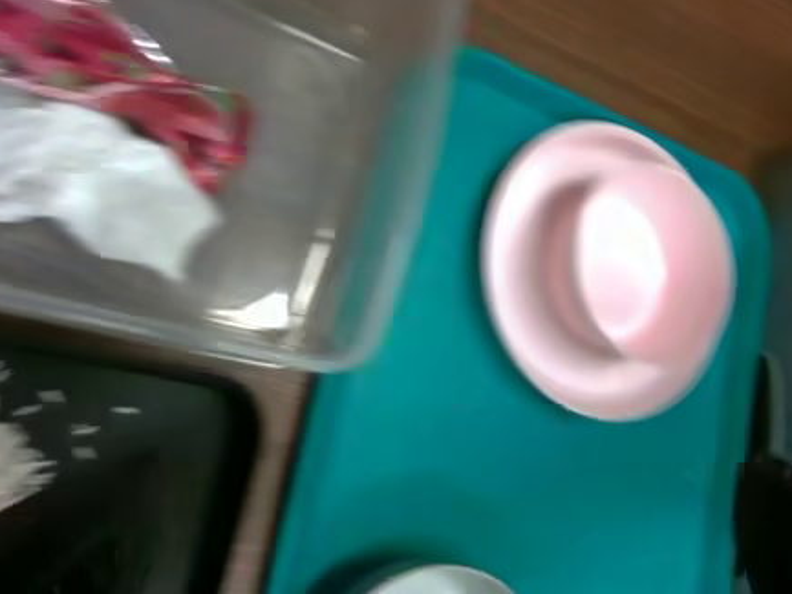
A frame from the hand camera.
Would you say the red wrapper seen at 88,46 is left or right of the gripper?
Left.
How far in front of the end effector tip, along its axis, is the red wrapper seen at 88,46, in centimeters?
18.7 centimeters.
